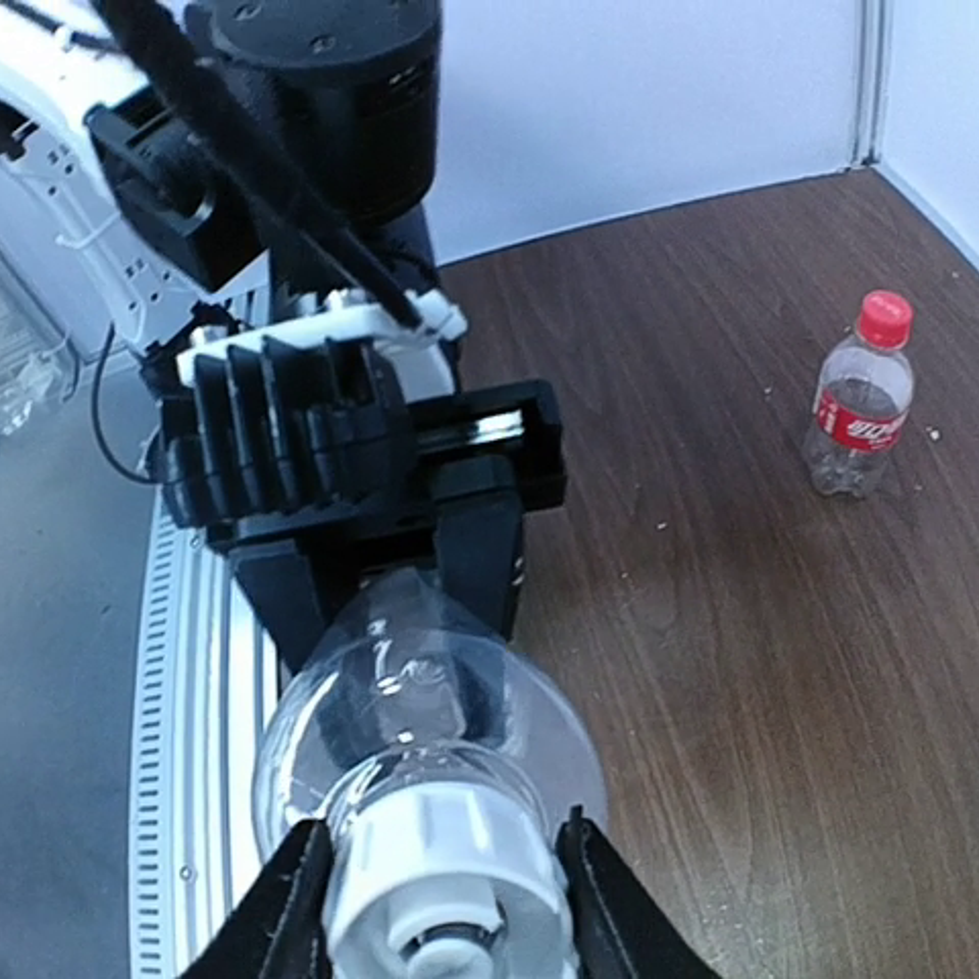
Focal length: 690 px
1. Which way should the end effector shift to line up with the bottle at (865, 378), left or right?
right
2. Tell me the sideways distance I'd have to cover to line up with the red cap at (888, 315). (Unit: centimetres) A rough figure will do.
right 25 centimetres
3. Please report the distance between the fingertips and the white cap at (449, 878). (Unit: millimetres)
roughly 23 millimetres
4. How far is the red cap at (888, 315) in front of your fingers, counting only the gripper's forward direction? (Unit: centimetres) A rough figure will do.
roughly 26 centimetres
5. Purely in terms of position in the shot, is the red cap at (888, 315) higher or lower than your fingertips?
higher
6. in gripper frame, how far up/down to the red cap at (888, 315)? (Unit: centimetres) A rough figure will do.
up 5 centimetres
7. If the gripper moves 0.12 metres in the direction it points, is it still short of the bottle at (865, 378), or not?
yes
